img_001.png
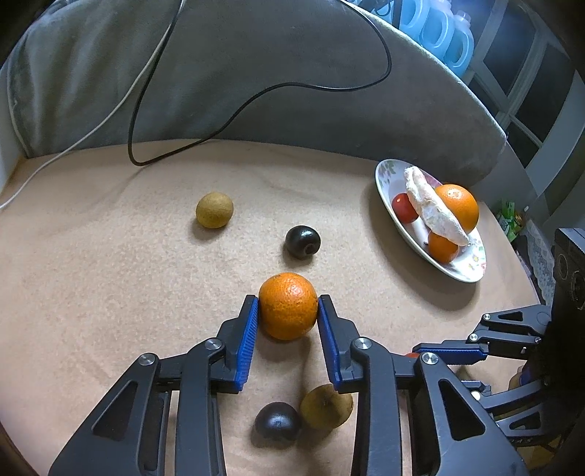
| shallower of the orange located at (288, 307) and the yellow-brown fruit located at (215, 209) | orange |
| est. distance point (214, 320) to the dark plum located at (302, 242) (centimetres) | 7.5 |
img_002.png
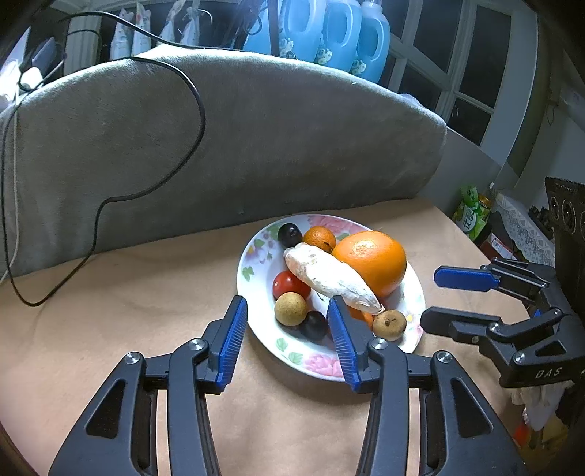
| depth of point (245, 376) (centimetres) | 14.8 |
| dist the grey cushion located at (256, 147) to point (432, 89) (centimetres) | 177.6 |
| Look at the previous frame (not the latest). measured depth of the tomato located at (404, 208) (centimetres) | 20.8 |
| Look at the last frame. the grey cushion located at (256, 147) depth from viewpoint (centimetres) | 20.7 |
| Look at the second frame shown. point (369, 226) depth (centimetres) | 31.0 |
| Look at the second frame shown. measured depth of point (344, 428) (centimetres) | 12.5 |
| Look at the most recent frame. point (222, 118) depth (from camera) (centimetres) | 17.0 |
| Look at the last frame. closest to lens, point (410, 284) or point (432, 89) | point (410, 284) |
